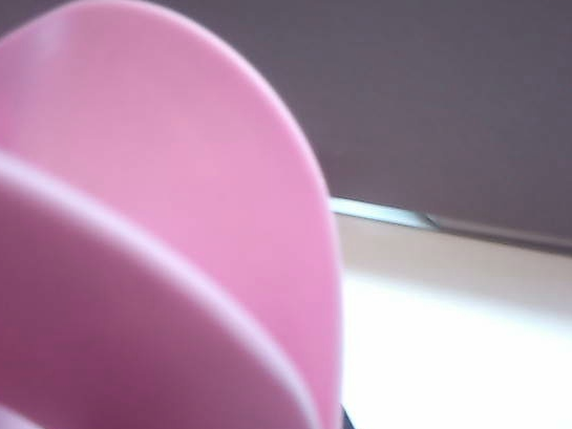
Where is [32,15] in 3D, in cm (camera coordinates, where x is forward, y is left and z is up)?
(47.8, 25.0, 19.7)

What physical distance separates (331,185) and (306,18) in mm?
161

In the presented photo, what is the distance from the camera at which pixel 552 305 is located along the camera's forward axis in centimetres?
38.2

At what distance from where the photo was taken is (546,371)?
315 millimetres

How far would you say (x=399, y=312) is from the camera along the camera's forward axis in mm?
363

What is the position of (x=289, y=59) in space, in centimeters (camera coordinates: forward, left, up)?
(44.1, -0.3, 14.3)

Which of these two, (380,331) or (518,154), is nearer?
(380,331)

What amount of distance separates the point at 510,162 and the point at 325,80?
0.593 ft

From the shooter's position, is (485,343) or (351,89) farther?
(351,89)

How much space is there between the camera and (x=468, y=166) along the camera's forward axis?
0.435m

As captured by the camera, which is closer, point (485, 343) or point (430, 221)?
point (485, 343)

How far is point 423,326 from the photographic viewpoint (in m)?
0.349

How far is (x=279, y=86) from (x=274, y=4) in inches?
2.80

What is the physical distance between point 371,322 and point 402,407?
0.250 feet

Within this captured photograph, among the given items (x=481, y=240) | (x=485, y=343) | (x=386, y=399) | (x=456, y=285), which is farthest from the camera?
(x=481, y=240)

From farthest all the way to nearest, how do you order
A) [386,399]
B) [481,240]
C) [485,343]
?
[481,240] → [485,343] → [386,399]

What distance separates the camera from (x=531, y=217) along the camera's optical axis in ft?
1.443

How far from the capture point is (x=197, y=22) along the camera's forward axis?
17.79 inches

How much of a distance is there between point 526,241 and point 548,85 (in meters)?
0.160

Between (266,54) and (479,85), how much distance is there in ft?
0.626

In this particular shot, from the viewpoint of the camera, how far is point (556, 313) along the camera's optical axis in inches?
14.71

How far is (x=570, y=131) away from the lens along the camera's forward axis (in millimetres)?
395

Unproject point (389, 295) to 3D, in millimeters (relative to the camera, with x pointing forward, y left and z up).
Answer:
(382, -84, -65)
